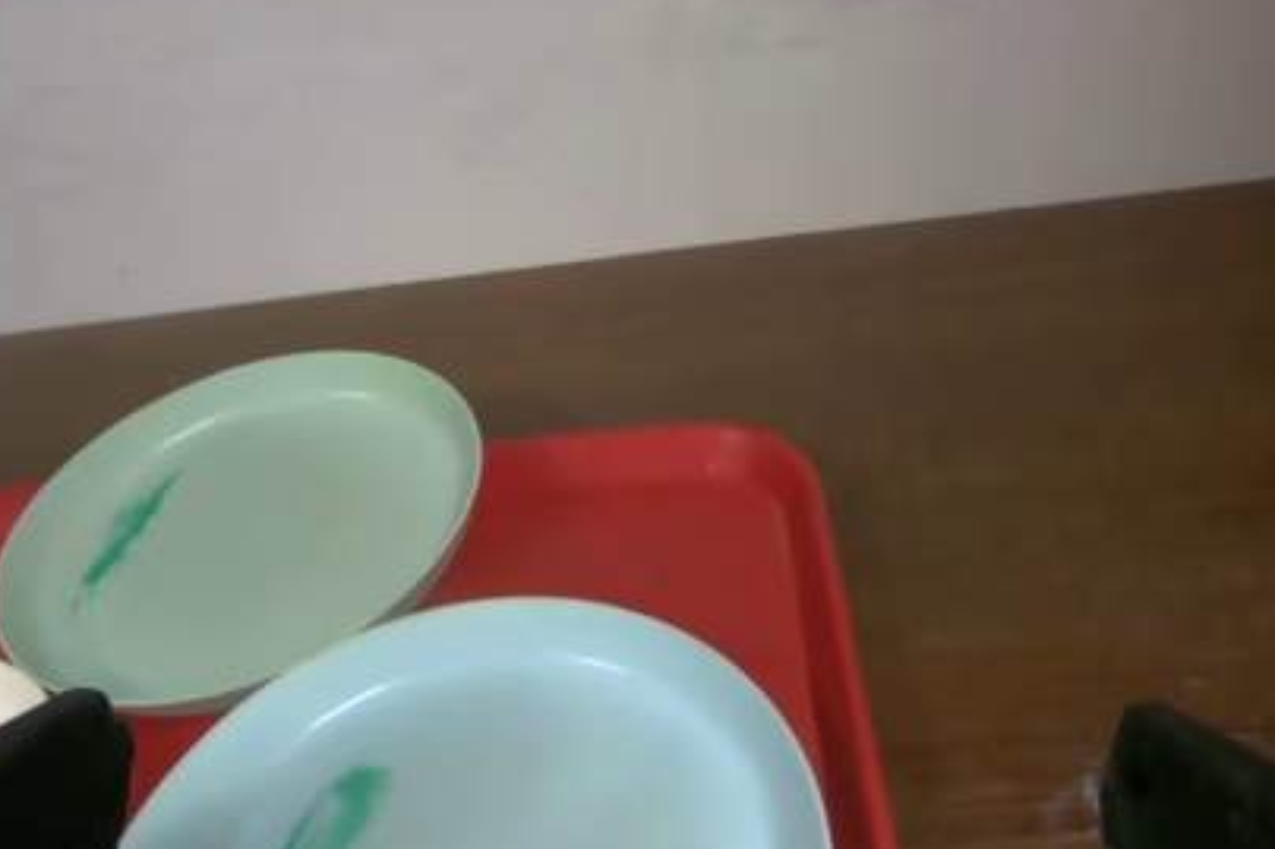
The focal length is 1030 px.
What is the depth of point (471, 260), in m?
0.63
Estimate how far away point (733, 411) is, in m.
0.46
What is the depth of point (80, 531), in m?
0.41
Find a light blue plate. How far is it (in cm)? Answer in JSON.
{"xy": [528, 759], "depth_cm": 30.1}
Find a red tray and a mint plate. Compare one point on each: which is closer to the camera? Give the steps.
Red tray: pixel (793, 519), depth: about 37.5 cm
Mint plate: pixel (244, 519), depth: about 42.1 cm
Comparison: 37.5 < 42.1
Answer: red tray
